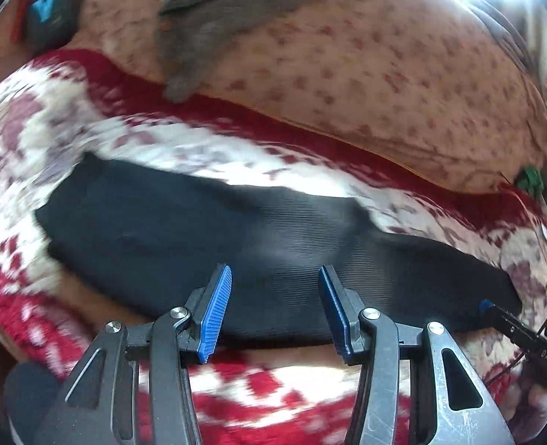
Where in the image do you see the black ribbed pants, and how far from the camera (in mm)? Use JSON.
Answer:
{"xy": [262, 241], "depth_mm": 181}

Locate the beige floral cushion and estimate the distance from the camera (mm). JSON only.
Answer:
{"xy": [388, 78], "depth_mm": 366}

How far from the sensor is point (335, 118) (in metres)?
0.398

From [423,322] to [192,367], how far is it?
0.667 ft

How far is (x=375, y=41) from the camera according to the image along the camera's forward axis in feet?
1.099

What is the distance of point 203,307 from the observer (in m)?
0.081

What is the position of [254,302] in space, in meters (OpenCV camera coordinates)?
(-0.013, 0.054, 0.147)

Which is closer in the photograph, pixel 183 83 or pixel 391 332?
pixel 391 332

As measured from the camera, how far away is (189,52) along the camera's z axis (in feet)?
1.036

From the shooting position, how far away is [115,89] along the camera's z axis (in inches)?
12.60

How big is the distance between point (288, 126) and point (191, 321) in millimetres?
395

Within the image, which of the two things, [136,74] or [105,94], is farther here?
[136,74]

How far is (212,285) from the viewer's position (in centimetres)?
9.5

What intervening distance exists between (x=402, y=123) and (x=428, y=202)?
17.3 cm

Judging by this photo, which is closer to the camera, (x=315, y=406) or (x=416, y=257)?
(x=315, y=406)

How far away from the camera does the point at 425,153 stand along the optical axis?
407mm

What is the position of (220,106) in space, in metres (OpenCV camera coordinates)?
(-0.099, -0.216, 0.379)

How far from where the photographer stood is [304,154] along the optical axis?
0.341 metres

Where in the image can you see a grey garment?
(218, 22)

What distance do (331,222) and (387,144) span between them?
1.038ft
